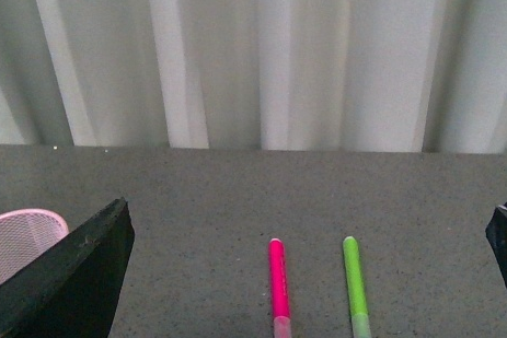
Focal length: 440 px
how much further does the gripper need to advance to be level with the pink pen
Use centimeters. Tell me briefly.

About 25.2 cm.

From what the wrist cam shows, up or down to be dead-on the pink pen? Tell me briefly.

Needs to go down.

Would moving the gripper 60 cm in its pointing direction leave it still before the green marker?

no

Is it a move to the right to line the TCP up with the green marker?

yes

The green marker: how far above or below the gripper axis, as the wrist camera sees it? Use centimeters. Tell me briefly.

Around 28.6 cm down, I think.

